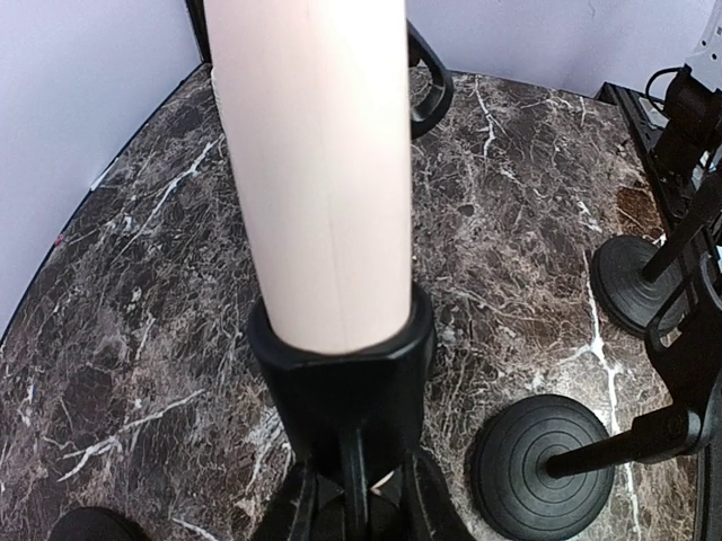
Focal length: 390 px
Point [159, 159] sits 44.5 cm from the camera.
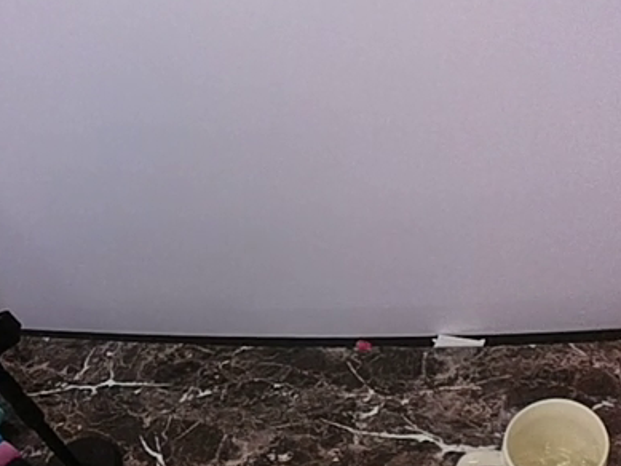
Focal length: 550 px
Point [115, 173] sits 65.9 cm from the camera.
